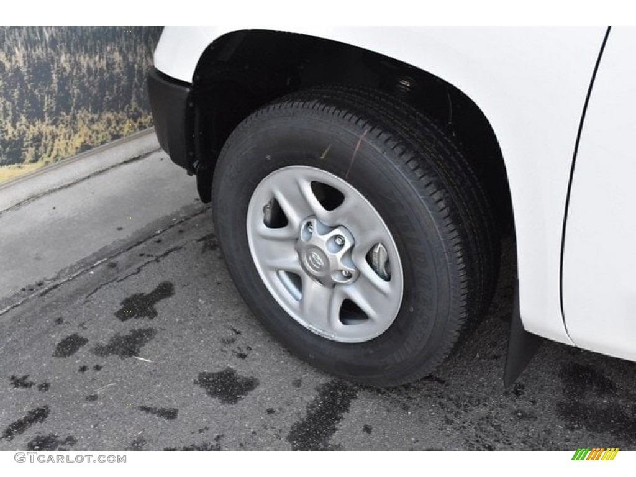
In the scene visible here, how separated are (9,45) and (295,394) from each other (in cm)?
183

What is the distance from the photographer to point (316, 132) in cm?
175

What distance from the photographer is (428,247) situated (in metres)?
1.66

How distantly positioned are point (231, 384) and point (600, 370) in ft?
3.82

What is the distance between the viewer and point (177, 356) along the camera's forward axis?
2189 mm

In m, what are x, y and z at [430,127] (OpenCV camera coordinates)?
(0.30, -0.29, 1.74)

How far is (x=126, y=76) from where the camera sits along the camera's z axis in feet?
10.3

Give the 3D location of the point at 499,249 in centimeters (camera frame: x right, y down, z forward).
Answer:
(51, 3, 186)

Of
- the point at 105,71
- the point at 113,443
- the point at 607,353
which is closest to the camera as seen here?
the point at 607,353

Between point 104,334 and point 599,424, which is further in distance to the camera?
point 104,334

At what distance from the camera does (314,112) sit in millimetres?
1759

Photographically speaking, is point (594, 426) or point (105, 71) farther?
point (105, 71)

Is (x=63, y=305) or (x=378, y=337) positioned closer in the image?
(x=378, y=337)

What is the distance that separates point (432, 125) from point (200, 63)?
28.3 inches

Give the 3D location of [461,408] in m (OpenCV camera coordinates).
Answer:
(0.43, 0.51, 1.99)

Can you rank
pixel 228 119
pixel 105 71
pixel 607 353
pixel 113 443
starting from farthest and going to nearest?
pixel 105 71, pixel 228 119, pixel 113 443, pixel 607 353

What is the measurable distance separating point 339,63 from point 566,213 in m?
0.96

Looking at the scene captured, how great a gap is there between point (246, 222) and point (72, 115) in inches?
54.3

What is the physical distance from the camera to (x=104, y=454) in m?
1.87

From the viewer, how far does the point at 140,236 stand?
111 inches

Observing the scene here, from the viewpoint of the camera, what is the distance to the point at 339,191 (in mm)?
1921

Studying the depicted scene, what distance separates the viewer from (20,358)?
220 centimetres

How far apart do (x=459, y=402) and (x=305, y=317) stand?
536 mm
